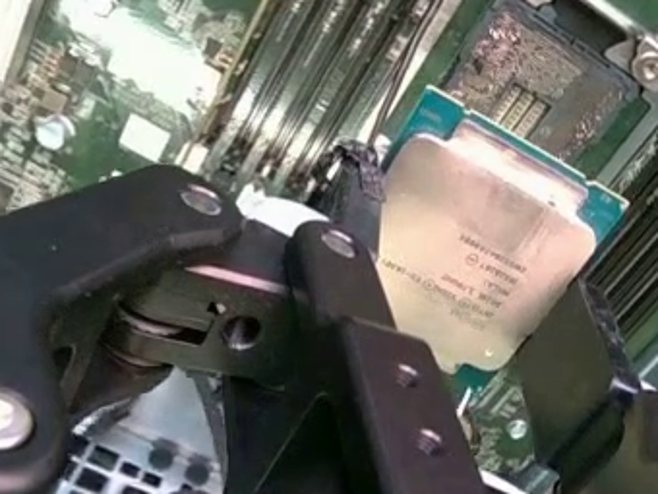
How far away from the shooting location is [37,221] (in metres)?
0.092

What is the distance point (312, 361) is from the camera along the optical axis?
0.096 m

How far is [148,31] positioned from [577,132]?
0.437 feet

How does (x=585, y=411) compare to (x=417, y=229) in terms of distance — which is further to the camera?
(x=417, y=229)

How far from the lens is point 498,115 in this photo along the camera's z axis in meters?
0.236

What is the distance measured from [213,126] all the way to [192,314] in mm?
146

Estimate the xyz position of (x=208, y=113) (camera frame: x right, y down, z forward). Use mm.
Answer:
(-37, -41, 248)

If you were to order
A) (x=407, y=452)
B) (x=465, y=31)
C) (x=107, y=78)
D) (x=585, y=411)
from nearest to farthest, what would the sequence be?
(x=407, y=452) → (x=585, y=411) → (x=465, y=31) → (x=107, y=78)

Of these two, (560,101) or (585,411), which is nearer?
(585,411)

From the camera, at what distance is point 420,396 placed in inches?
3.37

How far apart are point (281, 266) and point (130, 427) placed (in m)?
0.240

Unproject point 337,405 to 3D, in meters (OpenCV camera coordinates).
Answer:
(0.001, 0.018, 0.085)

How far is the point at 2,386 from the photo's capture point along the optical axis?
6.9 cm

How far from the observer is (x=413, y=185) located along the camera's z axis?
0.145 m

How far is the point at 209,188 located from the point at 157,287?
0.019 m

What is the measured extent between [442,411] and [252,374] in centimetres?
3.5

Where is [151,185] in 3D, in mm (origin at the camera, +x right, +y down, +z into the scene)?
(-24, -8, 110)

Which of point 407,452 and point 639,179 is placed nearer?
point 407,452

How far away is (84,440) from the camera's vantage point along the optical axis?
1.067ft

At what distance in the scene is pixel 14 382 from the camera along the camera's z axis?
0.070 meters

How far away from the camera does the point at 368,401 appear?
8.1 cm

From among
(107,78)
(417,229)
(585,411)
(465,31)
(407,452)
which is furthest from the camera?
(107,78)
